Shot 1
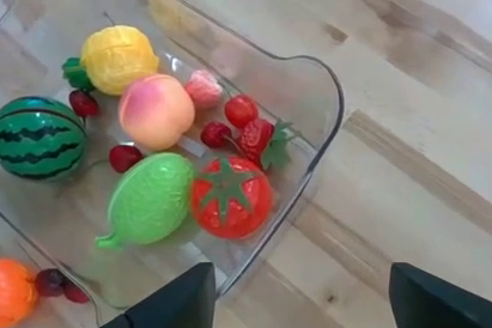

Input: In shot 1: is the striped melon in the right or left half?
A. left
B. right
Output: A.
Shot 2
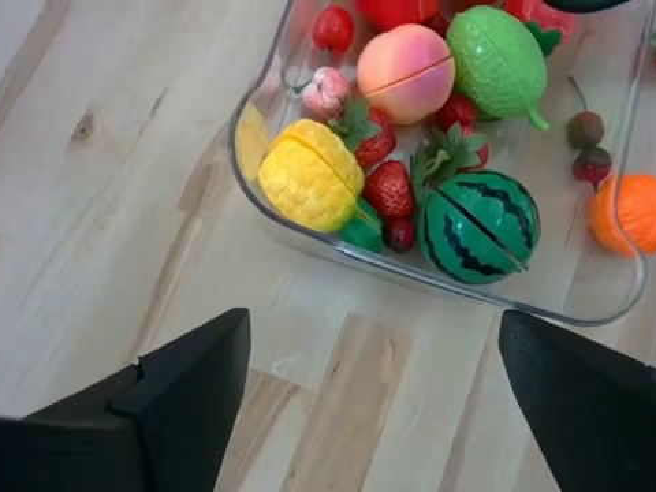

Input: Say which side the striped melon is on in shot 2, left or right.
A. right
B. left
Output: A.
